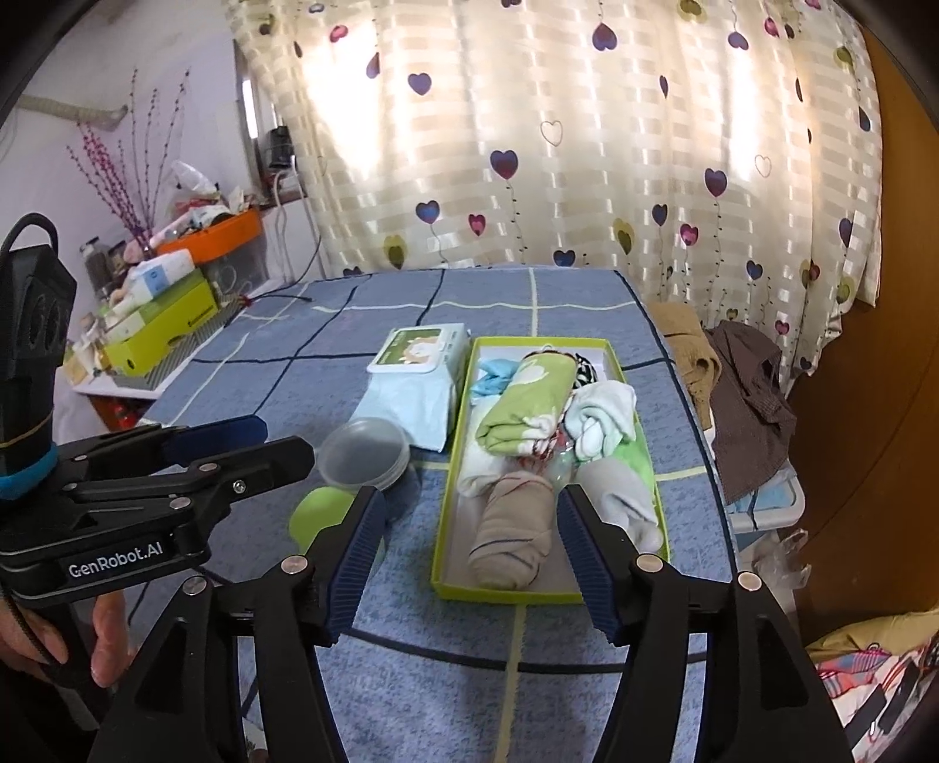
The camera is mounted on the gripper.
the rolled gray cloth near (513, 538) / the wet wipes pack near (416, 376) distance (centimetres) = 16
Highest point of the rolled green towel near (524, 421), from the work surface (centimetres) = 8
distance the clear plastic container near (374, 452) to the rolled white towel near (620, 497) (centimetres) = 17
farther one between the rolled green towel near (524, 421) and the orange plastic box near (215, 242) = orange plastic box
